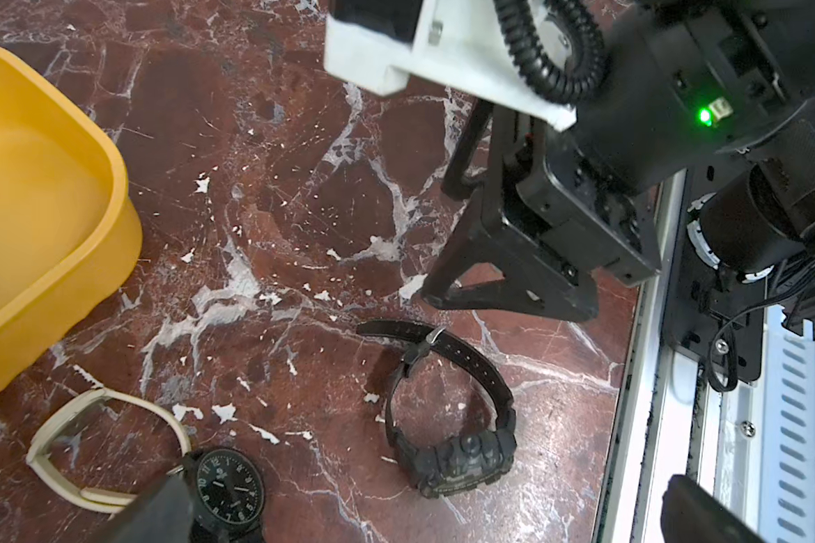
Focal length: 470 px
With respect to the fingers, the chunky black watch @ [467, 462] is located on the right.
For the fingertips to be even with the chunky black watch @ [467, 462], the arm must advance 95 millimeters.
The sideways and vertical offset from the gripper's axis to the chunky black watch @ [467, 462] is 18 millimeters right and 108 millimeters down.
